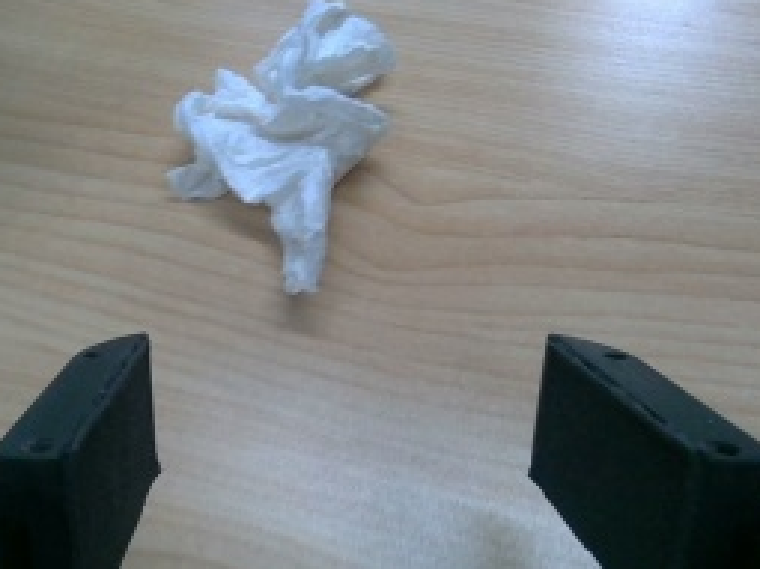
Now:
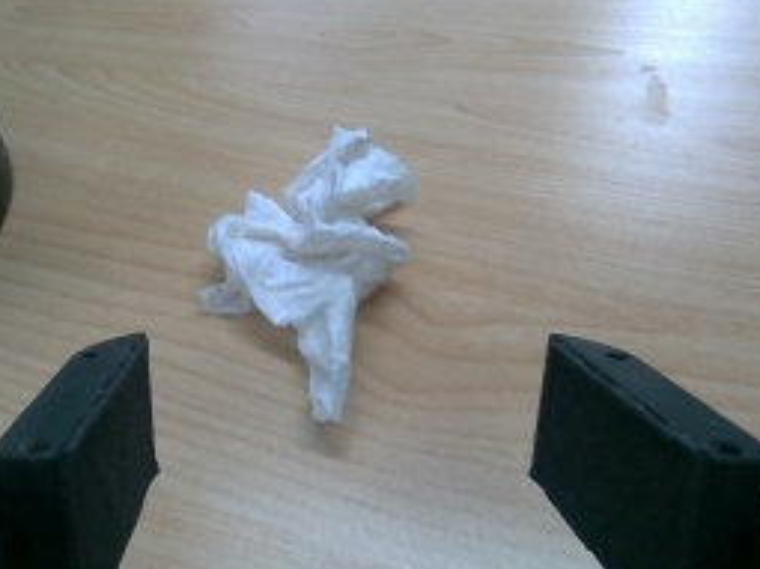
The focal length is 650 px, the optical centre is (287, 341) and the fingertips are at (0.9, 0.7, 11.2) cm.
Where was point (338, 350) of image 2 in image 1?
[312, 219]
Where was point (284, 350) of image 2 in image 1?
[258, 231]
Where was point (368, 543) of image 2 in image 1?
[347, 417]
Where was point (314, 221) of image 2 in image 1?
[284, 89]
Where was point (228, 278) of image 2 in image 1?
[197, 157]
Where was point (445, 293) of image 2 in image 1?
[428, 170]
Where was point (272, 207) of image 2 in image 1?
[243, 85]
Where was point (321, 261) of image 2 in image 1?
[296, 140]
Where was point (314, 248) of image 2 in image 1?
[288, 127]
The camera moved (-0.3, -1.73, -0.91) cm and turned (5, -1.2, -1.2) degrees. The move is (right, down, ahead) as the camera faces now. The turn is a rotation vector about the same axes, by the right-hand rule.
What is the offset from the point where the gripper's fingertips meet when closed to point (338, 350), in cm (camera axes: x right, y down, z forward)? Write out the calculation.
In image 1: (312, 219)
Lens distortion: small
Corrected for the turn = (312, 219) rotated by (-5, 1.2, 1.2) degrees = (327, 278)
Parallax in y = 278 - 350 = -72 px
Pixels from centre = 278 - 341 = -63 px
Depth = (focal length * move down - pixels from centre * move ahead) / parallax = (650 * (-1.73) - (-63) * (-0.91)) / (-72) = (-1124.5 - 57.33) / (-72) = -1181.83 / (-72) = 16.4 cm
Right of the camera = (x - centre x) * depth / focal length = (338 - 287) * 16.4 / 650 = 1.3 cm
Down from the camera = (y - centre y) * depth / focal length = (350 - 341) * 16.4 / 650 = 0.2 cm
Offset = (right, down, depth) - fingertips = (1.3, 0.2, 16.4) - (0.9, 0.7, 11.2) = (0.4, -0.5, 5.2) cm
If I closed now, would that point be between the fingertips? no
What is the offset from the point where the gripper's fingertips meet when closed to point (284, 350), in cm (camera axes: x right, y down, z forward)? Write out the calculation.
In image 1: (258, 231)
Lens distortion: small
Corrected for the turn = (258, 231) rotated by (-5, 1.2, 1.2) degrees = (274, 288)
Parallax in y = 288 - 350 = -62 px
Pixels from centre = 288 - 341 = -53 px
Depth = (focal length * move down - pixels from centre * move ahead) / parallax = (650 * (-1.73) - (-53) * (-0.91)) / (-62) = (-1124.5 - 48.23) / (-62) = -1172.73 / (-62) = 18.9 cm
Right of the camera = (x - centre x) * depth / focal length = (284 - 287) * 18.9 / 650 = -0.1 cm
Down from the camera = (y - centre y) * depth / focal length = (350 - 341) * 18.9 / 650 = 0.3 cm
Offset = (right, down, depth) - fingertips = (-0.1, 0.3, 18.9) - (0.9, 0.7, 11.2) = (-1.0, -0.4, 7.7) cm
If I closed now, would that point be between the fingertips? no
